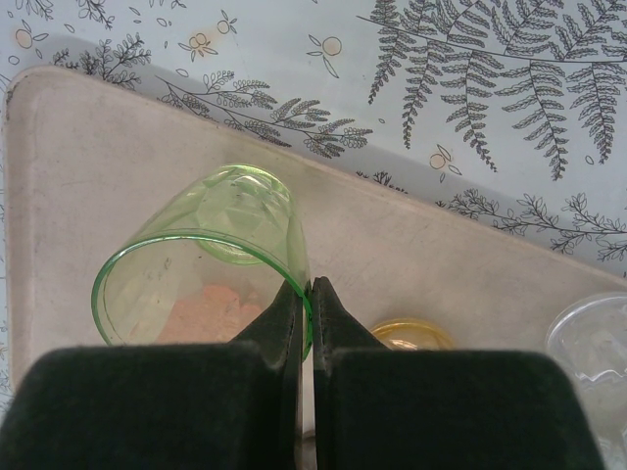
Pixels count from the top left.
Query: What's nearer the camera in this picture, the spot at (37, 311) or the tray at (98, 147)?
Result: tray at (98, 147)
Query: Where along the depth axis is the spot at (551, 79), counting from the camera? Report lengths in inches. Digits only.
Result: 6.6
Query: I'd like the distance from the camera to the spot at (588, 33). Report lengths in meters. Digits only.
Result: 0.159
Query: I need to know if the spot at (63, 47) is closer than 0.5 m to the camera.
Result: Yes
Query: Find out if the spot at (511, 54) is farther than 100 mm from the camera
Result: Yes
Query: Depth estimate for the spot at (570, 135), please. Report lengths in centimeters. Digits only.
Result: 17.4
